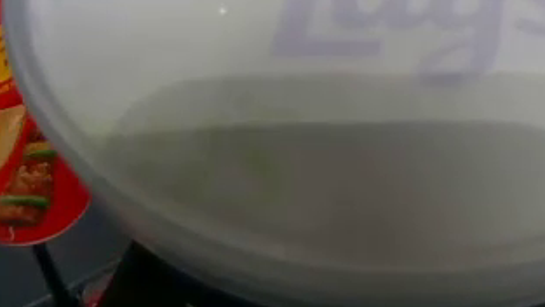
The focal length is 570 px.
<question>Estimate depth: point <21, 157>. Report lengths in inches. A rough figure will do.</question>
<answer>11</answer>
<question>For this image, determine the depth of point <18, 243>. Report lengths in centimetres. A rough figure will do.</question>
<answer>30</answer>
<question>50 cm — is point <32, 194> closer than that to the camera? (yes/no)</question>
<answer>yes</answer>
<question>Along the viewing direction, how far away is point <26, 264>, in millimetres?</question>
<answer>304</answer>
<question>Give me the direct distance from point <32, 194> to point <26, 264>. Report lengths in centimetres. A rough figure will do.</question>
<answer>4</answer>
